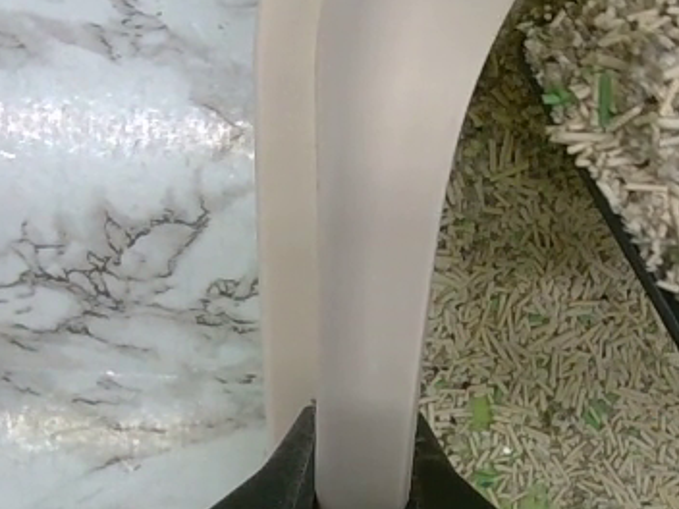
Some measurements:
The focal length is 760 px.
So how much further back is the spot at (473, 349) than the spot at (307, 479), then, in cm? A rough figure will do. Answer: About 13 cm.
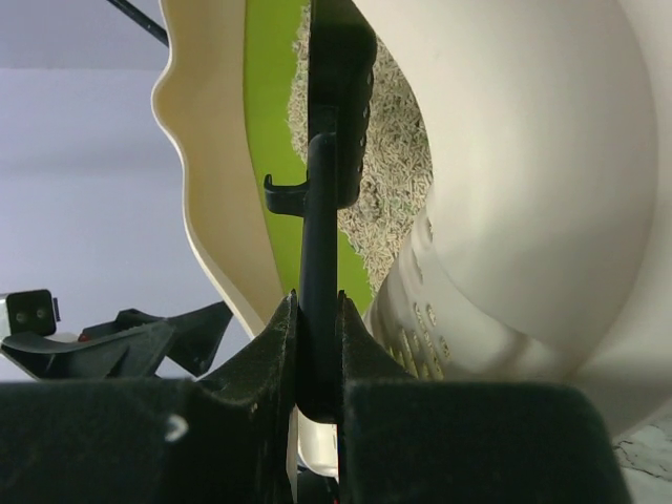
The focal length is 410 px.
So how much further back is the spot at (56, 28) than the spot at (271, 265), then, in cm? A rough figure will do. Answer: About 40 cm.
